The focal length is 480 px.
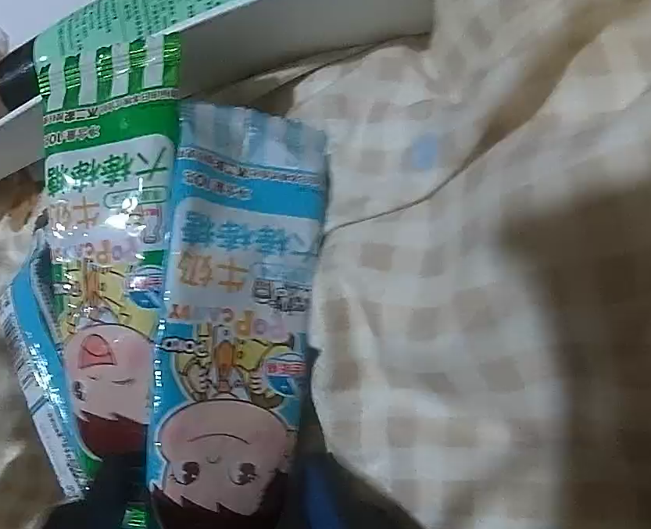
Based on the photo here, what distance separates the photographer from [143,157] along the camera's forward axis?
0.106 metres

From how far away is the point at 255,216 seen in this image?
11.2 cm

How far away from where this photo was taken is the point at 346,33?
0.409 ft

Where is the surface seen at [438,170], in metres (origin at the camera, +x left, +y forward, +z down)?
(-0.026, 0.107, -0.022)

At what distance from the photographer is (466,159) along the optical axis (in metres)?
0.100

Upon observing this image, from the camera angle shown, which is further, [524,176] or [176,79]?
[176,79]

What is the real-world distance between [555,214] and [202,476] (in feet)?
0.283

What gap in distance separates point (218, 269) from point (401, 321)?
0.134 ft

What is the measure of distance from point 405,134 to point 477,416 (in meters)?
0.069

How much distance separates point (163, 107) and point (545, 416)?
106 mm

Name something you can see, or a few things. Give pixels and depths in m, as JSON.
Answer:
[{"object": "blue candy packet", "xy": [236, 337], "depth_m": 0.104}]

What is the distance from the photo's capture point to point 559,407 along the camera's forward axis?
0.078m

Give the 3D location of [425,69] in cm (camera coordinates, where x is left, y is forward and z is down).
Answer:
(-2.9, 12.3, -5.3)

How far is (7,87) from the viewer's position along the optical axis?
138 millimetres

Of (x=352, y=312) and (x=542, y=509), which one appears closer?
(x=542, y=509)

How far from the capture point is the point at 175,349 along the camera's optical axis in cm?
9.8

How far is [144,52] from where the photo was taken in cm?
10.9

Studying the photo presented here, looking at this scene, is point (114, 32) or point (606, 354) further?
point (114, 32)
